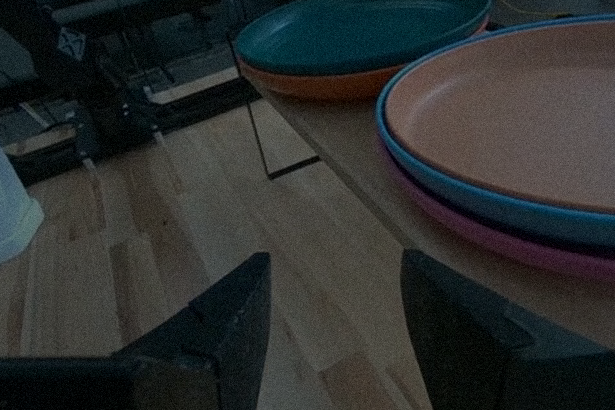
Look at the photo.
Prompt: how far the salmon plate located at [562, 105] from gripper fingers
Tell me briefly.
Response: About 18.4 centimeters from the salmon plate located at [562, 105].

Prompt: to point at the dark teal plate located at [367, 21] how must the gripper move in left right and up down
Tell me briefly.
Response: Roughly 5.1 centimeters to the right and 7.0 centimeters up.

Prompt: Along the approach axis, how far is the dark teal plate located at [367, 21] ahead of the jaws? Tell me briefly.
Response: Roughly 30.2 centimeters ahead of the tips.

